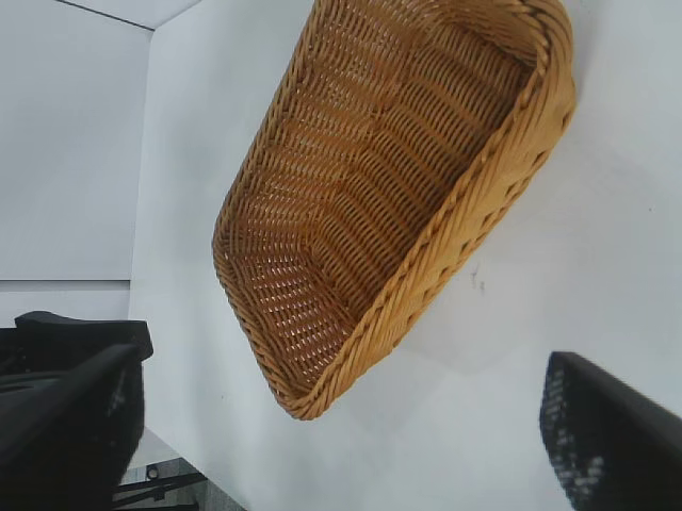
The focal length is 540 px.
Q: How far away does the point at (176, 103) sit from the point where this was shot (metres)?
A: 0.724 m
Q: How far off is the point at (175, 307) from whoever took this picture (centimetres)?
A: 67.5 cm
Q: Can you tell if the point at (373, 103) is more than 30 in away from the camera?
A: No
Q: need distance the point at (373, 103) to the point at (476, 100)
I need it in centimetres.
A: 8.8 cm
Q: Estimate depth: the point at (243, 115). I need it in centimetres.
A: 58.9 cm
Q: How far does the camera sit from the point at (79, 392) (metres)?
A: 0.094 m
